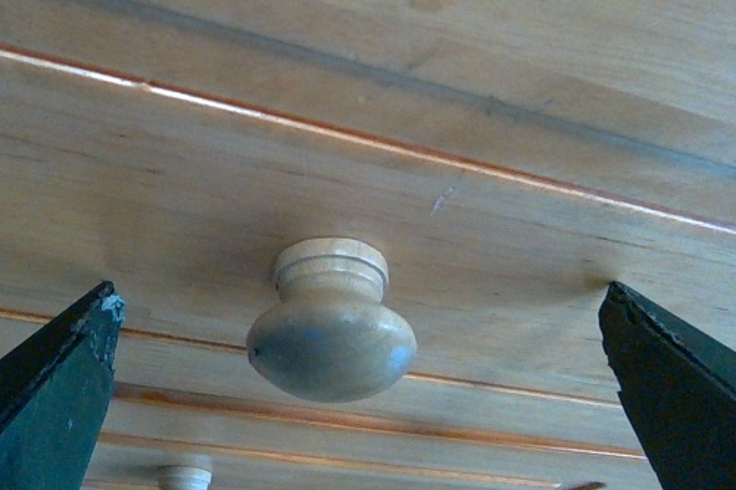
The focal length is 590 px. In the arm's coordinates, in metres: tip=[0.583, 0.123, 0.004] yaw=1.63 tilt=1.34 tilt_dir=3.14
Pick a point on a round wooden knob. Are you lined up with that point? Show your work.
Round wooden knob: at (331, 333)
Going straight down, the gripper lands at: (348, 296)
Gap right in the image ~ -0.007 m
Gap up in the image ~ -0.016 m
Image right, in the arm's axes = (cos(yaw), sin(yaw)) = (cos(1.63), sin(1.63)) = (-0.059, 0.998)
Image up, in the arm's axes = (-sin(yaw), cos(yaw)) = (-0.998, -0.059)
Move = gap right * image right + gap up * image up = -0.007 * (-0.059, 0.998) + (-0.016) * (-0.998, -0.059) = (0.016, -0.006) m
New position = tip + move = (0.583, 0.123) + (0.016, -0.006) = (0.599, 0.117) m
Length of the move = sqrt(0.016**2 + (-0.006)**2) = 0.017 m
Lined up (within 0.02 m)? 0.017 < 0.02, so yes
